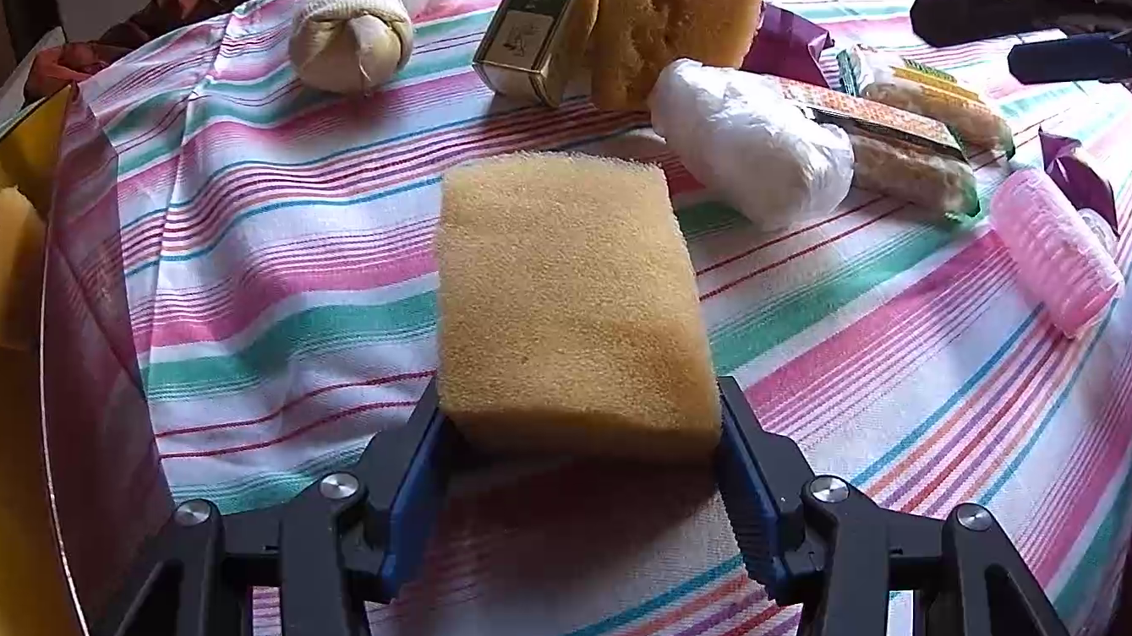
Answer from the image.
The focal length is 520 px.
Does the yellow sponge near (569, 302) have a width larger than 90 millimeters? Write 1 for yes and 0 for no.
0
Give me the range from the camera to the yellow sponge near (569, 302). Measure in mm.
That's 102 millimeters.
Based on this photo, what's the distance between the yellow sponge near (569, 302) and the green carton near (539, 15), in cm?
I'd say 13.2 centimeters.
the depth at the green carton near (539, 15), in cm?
About 18.6 centimeters from the camera.
